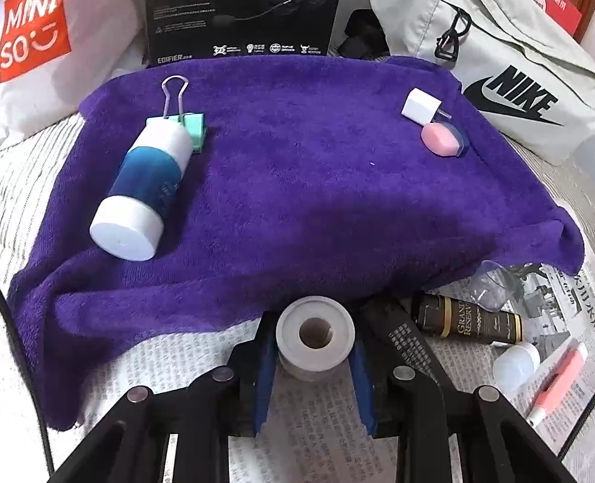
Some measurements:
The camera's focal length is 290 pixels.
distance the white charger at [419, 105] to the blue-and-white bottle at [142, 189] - 227 millimeters
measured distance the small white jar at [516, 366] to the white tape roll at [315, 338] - 109 millimeters
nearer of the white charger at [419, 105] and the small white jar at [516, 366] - The small white jar
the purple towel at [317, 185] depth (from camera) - 172 millimeters
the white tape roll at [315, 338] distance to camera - 109 millimeters
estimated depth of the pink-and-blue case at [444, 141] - 197 millimeters
